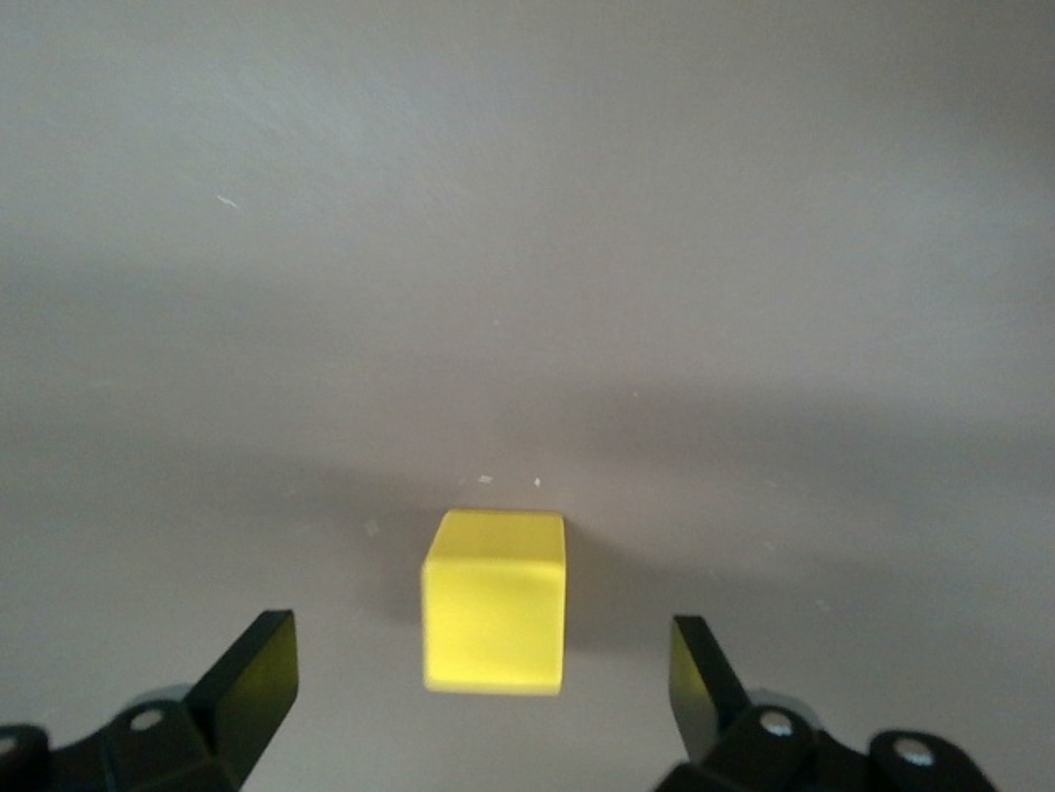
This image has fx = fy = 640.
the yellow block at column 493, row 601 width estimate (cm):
5.1
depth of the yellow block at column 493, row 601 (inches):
9.0
